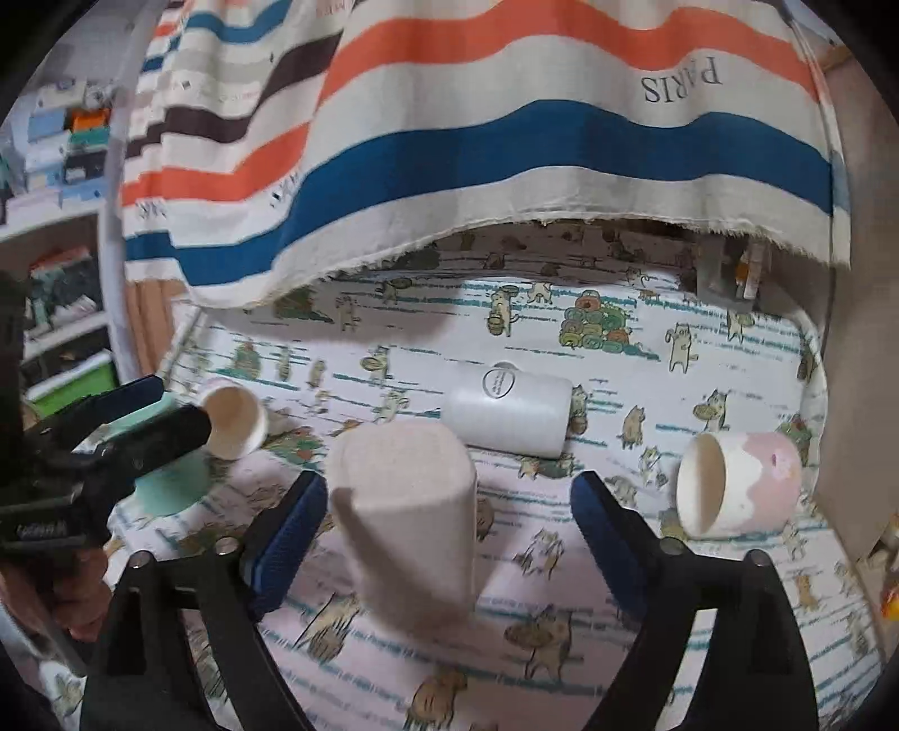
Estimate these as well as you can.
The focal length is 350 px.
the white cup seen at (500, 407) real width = 10.7 cm
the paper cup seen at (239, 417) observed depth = 32.2 cm
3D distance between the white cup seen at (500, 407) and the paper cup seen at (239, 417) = 27.4 cm
